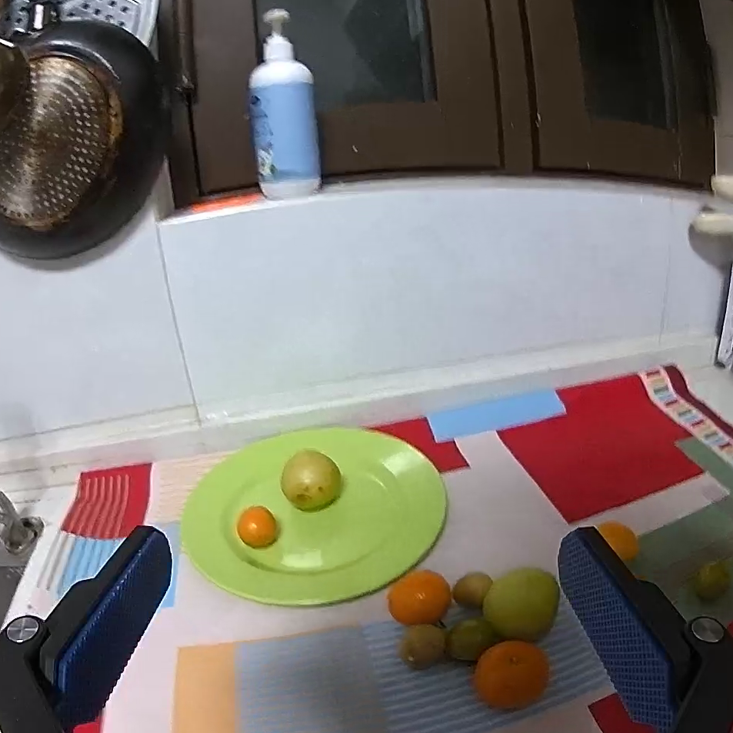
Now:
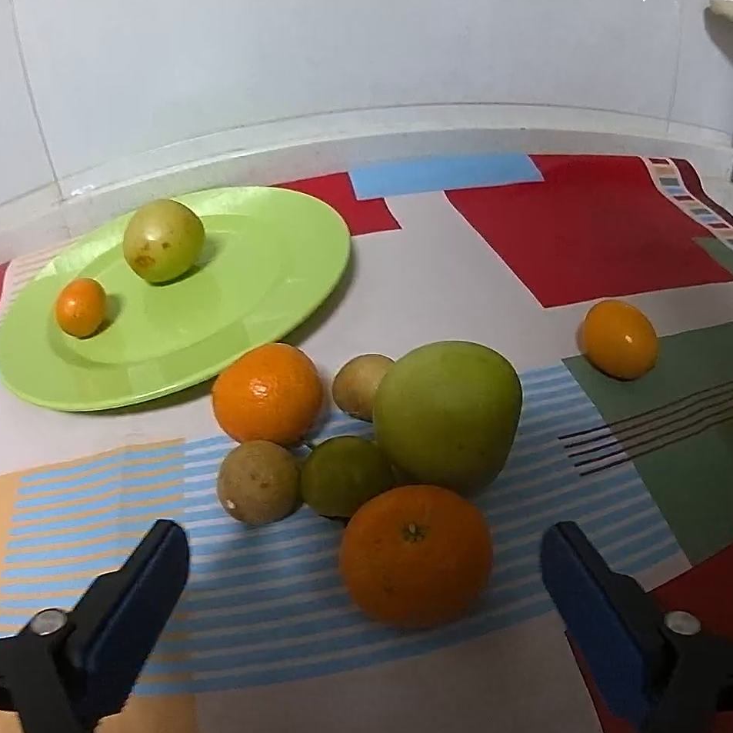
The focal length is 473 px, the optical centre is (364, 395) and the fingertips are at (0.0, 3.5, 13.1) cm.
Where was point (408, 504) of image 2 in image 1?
[510, 649]
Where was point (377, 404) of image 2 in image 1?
[486, 601]
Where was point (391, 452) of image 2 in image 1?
[495, 625]
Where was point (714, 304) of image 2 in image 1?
[686, 499]
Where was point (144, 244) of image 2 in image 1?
[305, 487]
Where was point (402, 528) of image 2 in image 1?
[509, 659]
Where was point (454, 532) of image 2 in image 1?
[532, 660]
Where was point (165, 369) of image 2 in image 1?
[338, 579]
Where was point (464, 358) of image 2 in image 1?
[533, 576]
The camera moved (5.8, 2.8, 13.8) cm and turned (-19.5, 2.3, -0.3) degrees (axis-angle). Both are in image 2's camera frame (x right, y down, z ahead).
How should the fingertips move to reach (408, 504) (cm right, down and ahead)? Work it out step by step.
In image 1: (510, 649)
Lens distortion: too large to triangulate
Estimated depth ≈ 12.0 cm
Right of the camera = (x - centre x) × depth / focal length = (408 - 364) × 12.0 / 473 = 1.1 cm
Down from the camera = (y - centre y) × depth / focal length = (504 - 395) × 12.0 / 473 = 2.8 cm
Offset = (right, down, depth) - fingertips = (1.1, 2.8, 12.0) - (0.0, 3.5, 13.1) = (1.1, -0.7, -1.1) cm
Is that point where the fingertips would close? yes
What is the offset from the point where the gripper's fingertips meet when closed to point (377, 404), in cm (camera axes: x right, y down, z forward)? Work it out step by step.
In image 1: (486, 601)
Lens distortion: too large to triangulate
Estimated depth ≈ 14.4 cm
Right of the camera = (x - centre x) × depth / focal length = (377 - 364) × 14.4 / 473 = 0.4 cm
Down from the camera = (y - centre y) × depth / focal length = (404 - 395) × 14.4 / 473 = 0.3 cm
Offset = (right, down, depth) - fingertips = (0.4, 0.3, 14.4) - (0.0, 3.5, 13.1) = (0.4, -3.2, 1.3) cm
Is that point where the fingertips would close? no
